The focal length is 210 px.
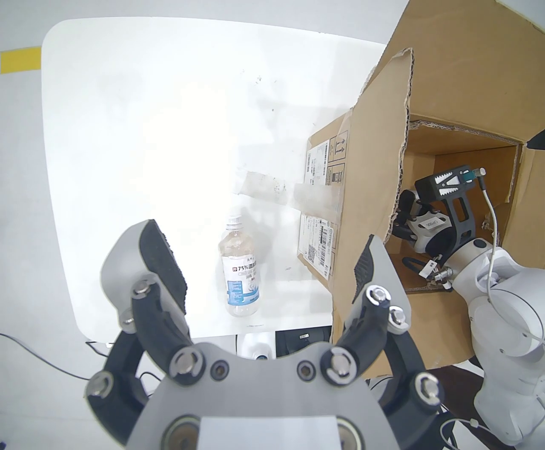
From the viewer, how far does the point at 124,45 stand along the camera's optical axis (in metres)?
0.306

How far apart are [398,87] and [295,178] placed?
26.0cm

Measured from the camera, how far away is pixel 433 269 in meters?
0.294

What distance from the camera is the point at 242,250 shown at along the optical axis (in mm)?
350

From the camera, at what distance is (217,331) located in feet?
1.420

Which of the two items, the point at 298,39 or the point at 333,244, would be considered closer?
the point at 333,244

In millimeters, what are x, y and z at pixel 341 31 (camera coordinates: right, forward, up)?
(360, 901, 930)

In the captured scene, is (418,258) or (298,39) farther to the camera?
(418,258)

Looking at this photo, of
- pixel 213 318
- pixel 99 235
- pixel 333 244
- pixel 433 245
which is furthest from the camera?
pixel 213 318

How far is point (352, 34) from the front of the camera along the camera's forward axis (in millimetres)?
911

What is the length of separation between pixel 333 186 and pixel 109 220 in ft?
1.270

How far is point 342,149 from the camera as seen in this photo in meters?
0.244

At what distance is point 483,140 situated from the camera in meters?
0.283

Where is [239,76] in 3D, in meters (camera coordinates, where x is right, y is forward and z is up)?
(-0.044, 0.343, 0.262)

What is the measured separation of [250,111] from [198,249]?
27.3cm

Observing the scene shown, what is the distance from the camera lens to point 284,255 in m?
0.422

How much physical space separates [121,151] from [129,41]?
180mm

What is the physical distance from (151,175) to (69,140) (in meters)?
0.145

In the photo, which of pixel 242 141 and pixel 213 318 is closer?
pixel 242 141

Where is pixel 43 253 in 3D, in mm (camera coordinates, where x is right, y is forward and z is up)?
(-1039, 878, -121)

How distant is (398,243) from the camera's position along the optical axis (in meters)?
0.455

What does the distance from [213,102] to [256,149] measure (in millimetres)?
109

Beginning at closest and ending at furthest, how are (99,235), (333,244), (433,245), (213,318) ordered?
(333,244), (433,245), (99,235), (213,318)
